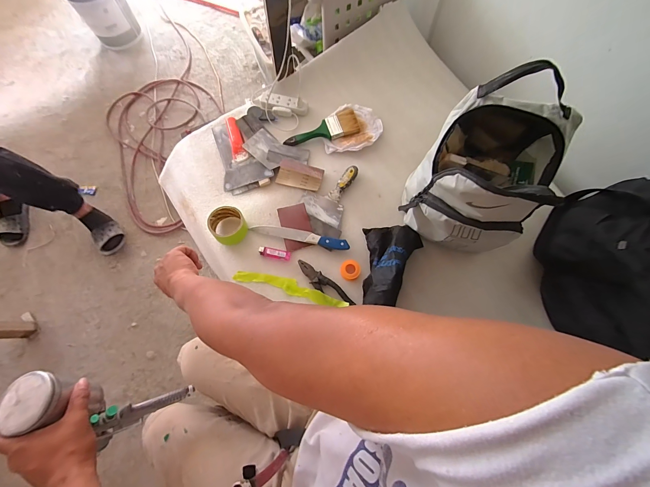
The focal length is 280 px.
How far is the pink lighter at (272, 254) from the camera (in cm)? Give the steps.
Edge pixels: (258, 250), (290, 256)
Physical size ≈ 8.3 cm
Size in the image = √((290 - 258)² + (256 - 250)²) = 33 px
Distance = focal length × physical size / size in the image = 280 × 8.3 / 33 = 70.4 cm
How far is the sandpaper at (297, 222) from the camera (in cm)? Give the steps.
Edge pixels: (290, 205), (301, 249)
Physical size ≈ 11.8 cm
Size in the image = √((301 - 290)² + (249 - 205)²) = 45 px
Distance = focal length × physical size / size in the image = 280 × 11.8 / 45 = 73.4 cm
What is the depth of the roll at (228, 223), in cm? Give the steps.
Edge pixels: (207, 225), (248, 225)
Physical size ≈ 10.4 cm
Size in the image = 248 - 207 = 41 px
Distance = focal length × physical size / size in the image = 280 × 10.4 / 41 = 71.0 cm
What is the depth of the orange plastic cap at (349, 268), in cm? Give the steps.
Edge pixels: (350, 259), (350, 280)
Physical size ≈ 5.2 cm
Size in the image = 280 - 259 = 21 px
Distance = focal length × physical size / size in the image = 280 × 5.2 / 21 = 69.3 cm
